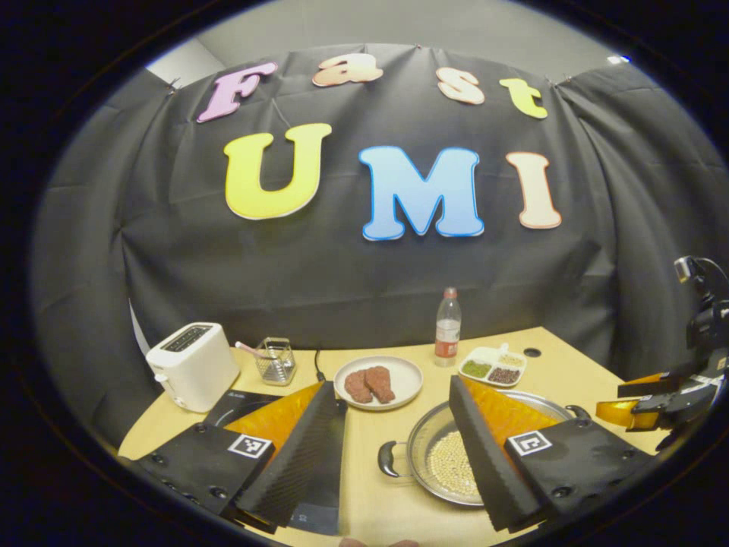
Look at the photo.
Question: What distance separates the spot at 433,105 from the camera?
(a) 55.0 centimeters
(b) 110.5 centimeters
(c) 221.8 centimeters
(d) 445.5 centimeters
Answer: a

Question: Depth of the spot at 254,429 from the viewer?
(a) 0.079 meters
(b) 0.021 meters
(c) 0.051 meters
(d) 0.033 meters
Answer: a

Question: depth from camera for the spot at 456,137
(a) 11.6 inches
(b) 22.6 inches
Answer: b

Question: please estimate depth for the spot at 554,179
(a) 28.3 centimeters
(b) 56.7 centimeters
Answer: b

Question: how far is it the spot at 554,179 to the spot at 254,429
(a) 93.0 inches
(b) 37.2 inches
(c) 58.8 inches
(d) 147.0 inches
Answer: b

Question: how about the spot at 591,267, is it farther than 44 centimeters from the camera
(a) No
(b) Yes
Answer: b

